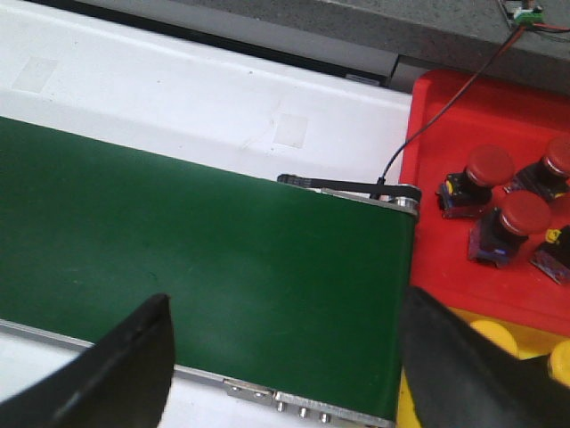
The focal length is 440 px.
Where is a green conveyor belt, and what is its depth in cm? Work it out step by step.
Location: (283, 276)
Opposite edges: (177, 352), (219, 171)
Size in pixels = √((219 − 177)² + (352 − 171)²) = 186 px
Physical size ≈ 13.7 cm
Distance = focal length × physical size / size in pixels = 440 × 13.7 / 186 = 32.4 cm
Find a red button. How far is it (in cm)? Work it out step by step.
Location: (490, 162)
Opposite edges: (467, 165), (514, 165)
Size in pixels = 514 − 467 = 47 px
Physical size ≈ 3.6 cm
Distance = focal length × physical size / size in pixels = 440 × 3.6 / 47 = 33.7 cm
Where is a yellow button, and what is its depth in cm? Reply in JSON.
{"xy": [495, 327], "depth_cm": 29.6}
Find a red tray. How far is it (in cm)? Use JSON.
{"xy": [511, 116], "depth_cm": 46.6}
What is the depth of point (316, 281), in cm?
31.1
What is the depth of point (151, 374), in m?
0.094
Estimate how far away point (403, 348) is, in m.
0.108
